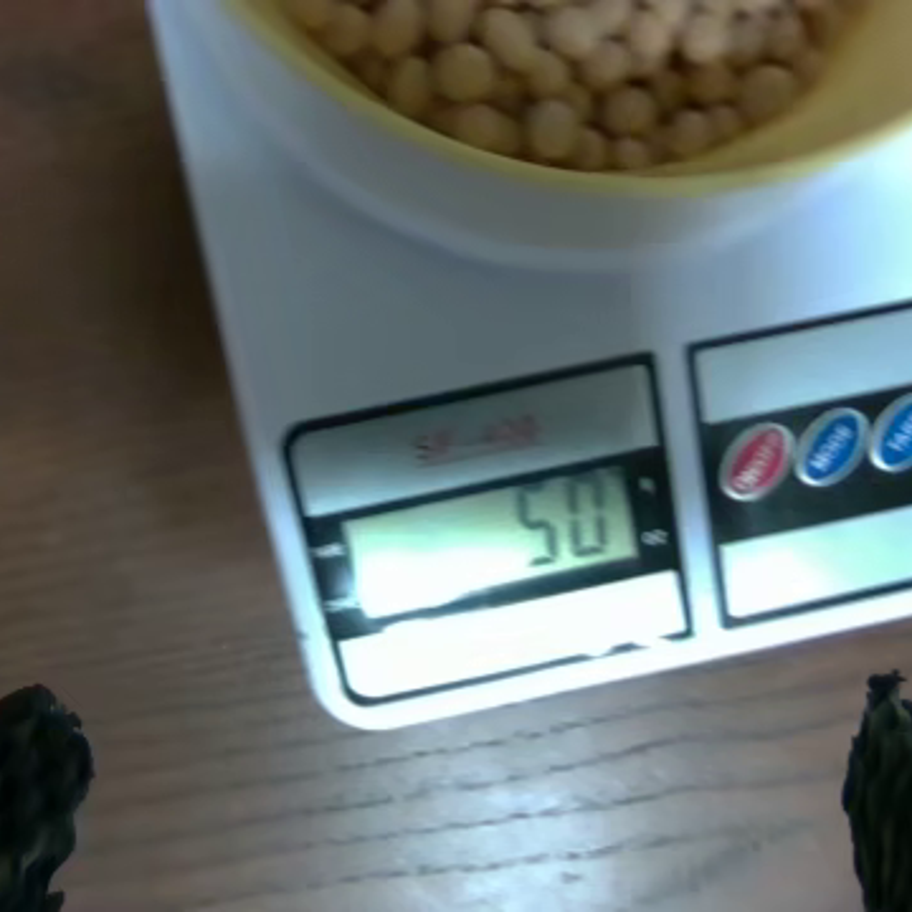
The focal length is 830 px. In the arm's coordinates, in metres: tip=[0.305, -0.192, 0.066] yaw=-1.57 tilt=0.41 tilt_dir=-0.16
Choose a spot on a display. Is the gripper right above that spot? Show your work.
Display: pixel (472, 543)
Where the gripper would land: (445, 619)
Offset right in the image ≈ 0.005 m
Offset up in the image ≈ 0.015 m
Image right, in the arm's axes = (cos(yaw), sin(yaw)) = (cos(-1.57), sin(-1.57)) = (0.001, -1.000)
Image up, in the arm's axes = (-sin(yaw), cos(yaw)) = (1.000, 0.001)
Move = offset right · image right + offset up · image up = 0.005 · (0.001, -1.000) + 0.015 · (1.000, 0.001) = (0.015, -0.005) m
New position = tip + move = (0.305, -0.192) + (0.015, -0.005) = (0.320, -0.197) m
Distance to move = √(0.015² + (-0.005)²) = 0.016 m
Lined up (within 0.02 m)? 0.016 < 0.02, so yes
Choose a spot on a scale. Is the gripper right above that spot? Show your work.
Scale: pixel (634, 469)
Where the gripper would land: (445, 619)
Offset right in the image ≈ 0.035 m
Offset up in the image ≈ 0.029 m
Image right, in the arm's axes = (cos(yaw), sin(yaw)) = (cos(-1.57), sin(-1.57)) = (0.001, -1.000)
Image up, in the arm's axes = (-sin(yaw), cos(yaw)) = (1.000, 0.001)
Move = offset right · image right + offset up · image up = 0.035 · (0.001, -1.000) + 0.029 · (1.000, 0.001) = (0.029, -0.035) m
New position = tip + move = (0.305, -0.192) + (0.029, -0.035) = (0.334, -0.227) m
Distance to move = √(0.029² + (-0.035)²) = 0.045 m
Lined up (within 0.02 m)? 0.045 ≥ 0.02, so no
